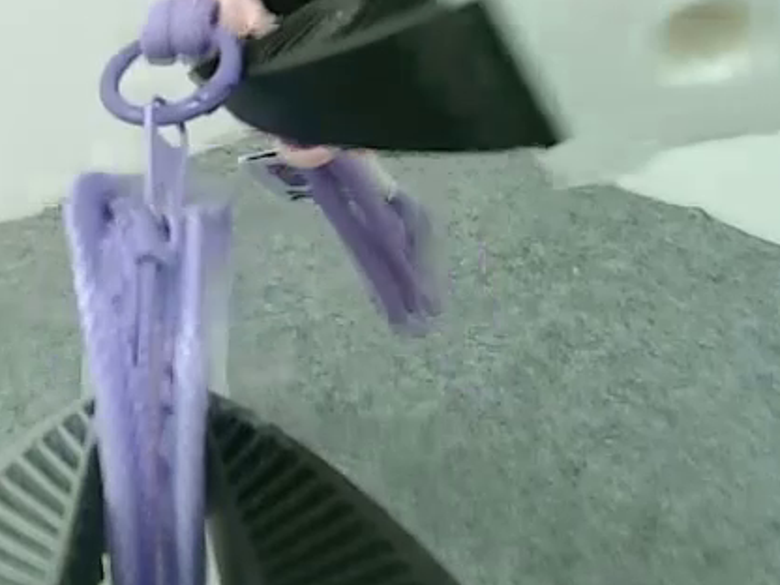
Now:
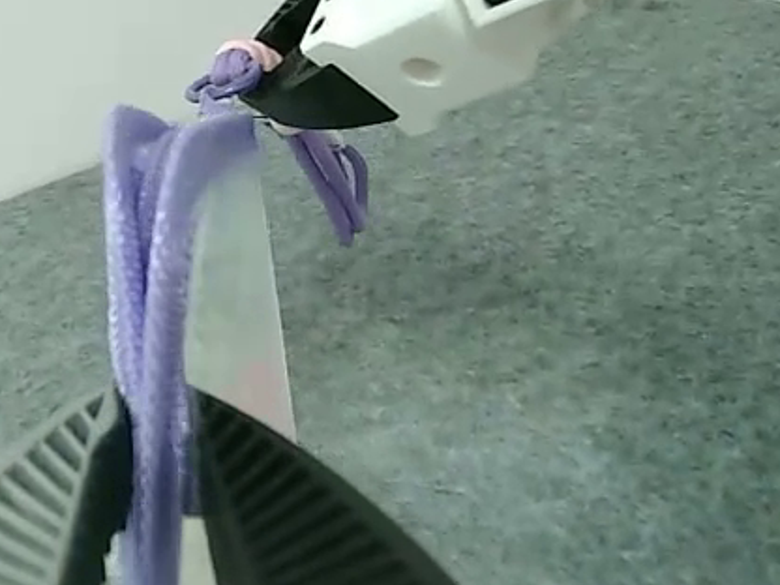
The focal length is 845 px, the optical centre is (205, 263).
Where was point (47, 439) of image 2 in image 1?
on the gripper
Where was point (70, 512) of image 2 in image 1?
on the gripper
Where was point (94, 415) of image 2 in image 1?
on the gripper
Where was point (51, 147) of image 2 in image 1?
out of view
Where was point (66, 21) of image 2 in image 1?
out of view
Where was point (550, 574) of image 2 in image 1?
out of view
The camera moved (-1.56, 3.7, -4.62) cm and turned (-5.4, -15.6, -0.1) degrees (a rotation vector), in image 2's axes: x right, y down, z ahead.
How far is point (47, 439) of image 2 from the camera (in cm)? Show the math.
Match in image 1: it moves with the camera, so can't triangulate
Depth by eye ~ 11.1 cm
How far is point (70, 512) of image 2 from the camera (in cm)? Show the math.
Match in image 1: it moves with the camera, so can't triangulate
Depth by eye ~ 9.6 cm
